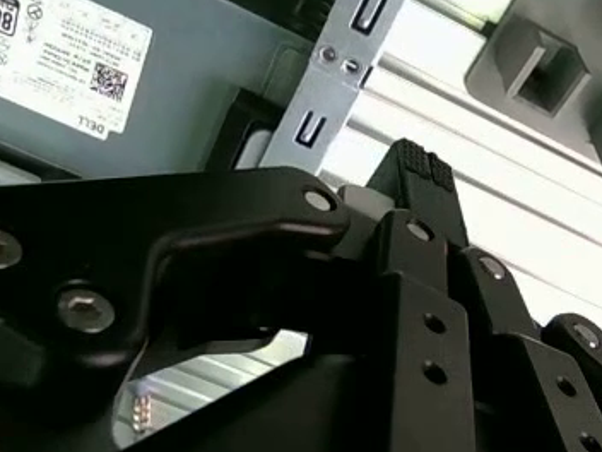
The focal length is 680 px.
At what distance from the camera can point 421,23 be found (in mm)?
345

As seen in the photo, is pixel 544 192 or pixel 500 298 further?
pixel 544 192

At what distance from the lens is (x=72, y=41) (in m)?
0.208

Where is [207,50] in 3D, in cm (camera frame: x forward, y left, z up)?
(20.3, 2.7, 5.2)

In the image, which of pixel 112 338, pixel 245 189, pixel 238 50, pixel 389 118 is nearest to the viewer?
pixel 112 338

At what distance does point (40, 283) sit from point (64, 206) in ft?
0.051

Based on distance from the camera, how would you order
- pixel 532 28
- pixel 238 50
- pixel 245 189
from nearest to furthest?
pixel 245 189, pixel 238 50, pixel 532 28

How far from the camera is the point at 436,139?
0.380 m

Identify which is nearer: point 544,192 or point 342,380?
point 342,380

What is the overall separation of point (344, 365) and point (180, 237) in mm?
28

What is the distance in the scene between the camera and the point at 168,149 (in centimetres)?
22.3

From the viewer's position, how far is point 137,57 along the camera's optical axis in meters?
0.207

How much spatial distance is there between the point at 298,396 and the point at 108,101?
0.520 ft

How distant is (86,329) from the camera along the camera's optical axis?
0.239 feet

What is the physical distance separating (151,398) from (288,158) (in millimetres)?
373

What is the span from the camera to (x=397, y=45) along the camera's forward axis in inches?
13.89

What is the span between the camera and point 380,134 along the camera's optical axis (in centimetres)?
38.3

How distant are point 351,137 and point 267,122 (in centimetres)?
19.1

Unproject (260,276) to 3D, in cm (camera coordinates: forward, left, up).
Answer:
(10.7, 0.6, -0.8)

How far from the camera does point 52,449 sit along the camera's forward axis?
0.234 ft

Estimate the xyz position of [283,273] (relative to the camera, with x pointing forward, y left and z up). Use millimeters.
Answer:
(109, 3, -8)

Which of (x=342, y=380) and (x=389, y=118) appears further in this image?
(x=389, y=118)
